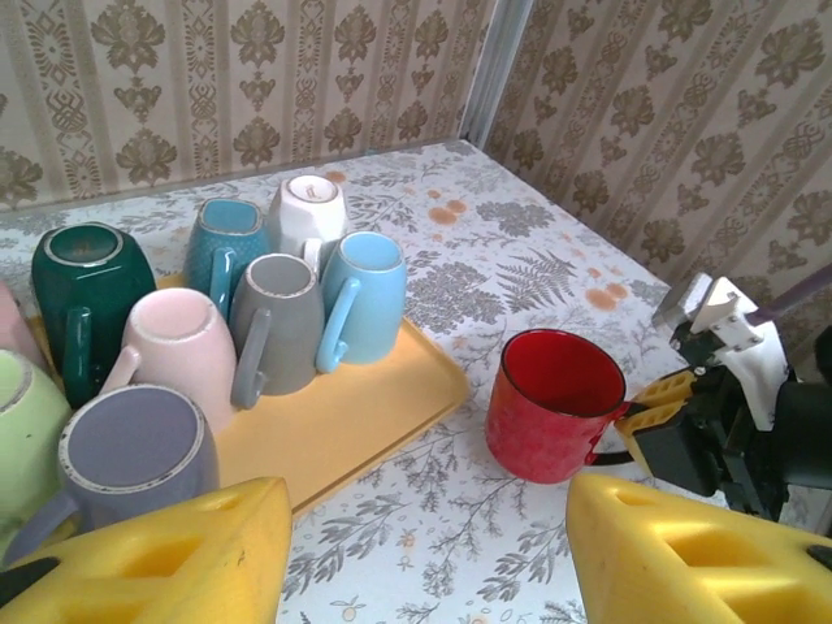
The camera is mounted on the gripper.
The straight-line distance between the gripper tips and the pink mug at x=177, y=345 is 279 mm.
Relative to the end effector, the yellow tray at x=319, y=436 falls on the left.
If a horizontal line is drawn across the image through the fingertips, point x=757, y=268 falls above it.
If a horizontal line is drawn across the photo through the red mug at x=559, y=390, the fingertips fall below it.
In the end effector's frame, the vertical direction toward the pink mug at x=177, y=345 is down.
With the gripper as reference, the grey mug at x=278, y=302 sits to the left.
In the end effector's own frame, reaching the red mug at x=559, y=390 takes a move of 111 mm to the right, 165 mm down and 275 mm forward.
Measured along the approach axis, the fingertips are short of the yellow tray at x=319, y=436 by 258 mm.
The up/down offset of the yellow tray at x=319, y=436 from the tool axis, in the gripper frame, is 199 mm down.
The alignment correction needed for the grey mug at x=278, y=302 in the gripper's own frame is 107 mm to the left and 84 mm down.
